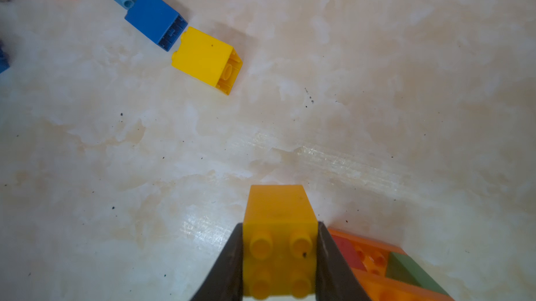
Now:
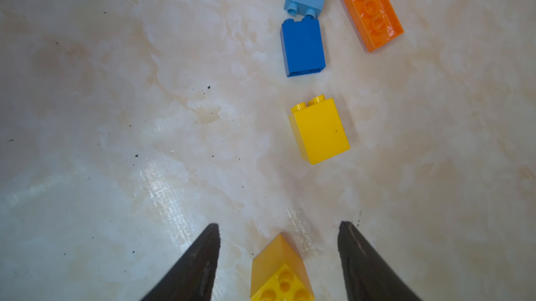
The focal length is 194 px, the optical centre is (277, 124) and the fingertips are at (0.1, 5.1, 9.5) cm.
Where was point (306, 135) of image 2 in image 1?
[195, 71]
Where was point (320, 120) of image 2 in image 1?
[194, 50]
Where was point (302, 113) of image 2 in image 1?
[177, 58]
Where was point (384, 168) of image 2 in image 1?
[296, 40]
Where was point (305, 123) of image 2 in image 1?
[185, 63]
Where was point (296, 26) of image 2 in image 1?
[134, 8]
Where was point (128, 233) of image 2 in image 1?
[151, 265]
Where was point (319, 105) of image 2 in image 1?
[185, 40]
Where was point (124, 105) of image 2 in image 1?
[78, 182]
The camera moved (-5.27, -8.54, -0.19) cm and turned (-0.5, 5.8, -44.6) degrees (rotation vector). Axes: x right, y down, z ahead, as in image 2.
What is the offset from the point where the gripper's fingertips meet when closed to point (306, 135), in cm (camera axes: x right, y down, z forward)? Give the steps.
In image 1: (195, 71)
Lens distortion: small
With the camera's turn undone = (195, 71) rotated by (0.5, -5.8, 44.6) degrees = (238, 16)
Disparity in y = 16 - 135 = -119 px
Pixels from centre = 16 - 124 = -108 px
Depth = (focal length * move down - pixels from centre * move ahead) / disparity = (194 * (-8.54) - (-108) * (-0.19)) / (-119) = (-1656.76 - 20.52) / (-119) = -1677.28 / (-119) = 14.1 cm
Right of the camera = (x - centre x) * depth / focal length = (306 - 277) * 14.1 / 194 = 2.1 cm
Down from the camera = (y - centre y) * depth / focal length = (135 - 124) * 14.1 / 194 = 0.8 cm
From the fingertips = (right, down, depth) - fingertips = (2.1, 0.8, 14.1) - (0.1, 5.1, 9.5) = (2.0, -4.3, 4.6) cm
Between the fingers? no
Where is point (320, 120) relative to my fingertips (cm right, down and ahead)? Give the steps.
In image 1: (194, 50)
Lens distortion: small
With the camera's turn undone = (194, 50) rotated by (0.5, -5.8, 44.6) degrees = (252, 0)
Disparity in y = 0 - 120 = -120 px
Pixels from centre = 0 - 124 = -124 px
Depth = (focal length * move down - pixels from centre * move ahead) / disparity = (194 * (-8.54) - (-124) * (-0.19)) / (-120) = (-1656.76 - 23.56) / (-120) = -1680.32 / (-120) = 14.0 cm
Right of the camera = (x - centre x) * depth / focal length = (320 - 277) * 14.0 / 194 = 3.1 cm
Down from the camera = (y - centre y) * depth / focal length = (120 - 124) * 14.0 / 194 = -0.3 cm
From the fingertips = (right, down, depth) - fingertips = (3.1, -0.3, 14.0) - (0.1, 5.1, 9.5) = (3.0, -5.4, 4.5) cm
Between the fingers? no
